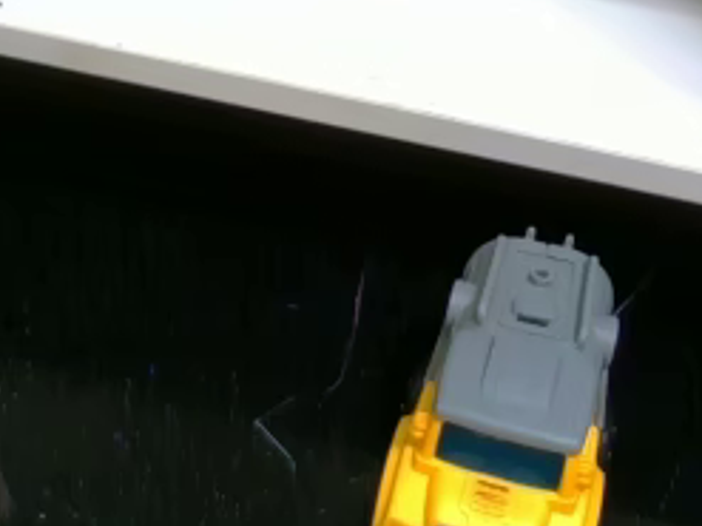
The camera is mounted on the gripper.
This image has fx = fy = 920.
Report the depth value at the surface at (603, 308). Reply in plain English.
Seen from the camera, the surface at (603, 308) lies at a depth of 0.269m.
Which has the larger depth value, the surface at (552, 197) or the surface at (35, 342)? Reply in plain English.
Out of the surface at (552, 197) and the surface at (35, 342), the one further from the camera is the surface at (552, 197).
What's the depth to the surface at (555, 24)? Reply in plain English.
The camera sees the surface at (555, 24) at a depth of 0.366m.
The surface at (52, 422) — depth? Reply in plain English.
The surface at (52, 422) lies at roughly 0.304m from the camera.
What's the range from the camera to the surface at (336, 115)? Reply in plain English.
By my estimate, the surface at (336, 115) is 0.306m from the camera.
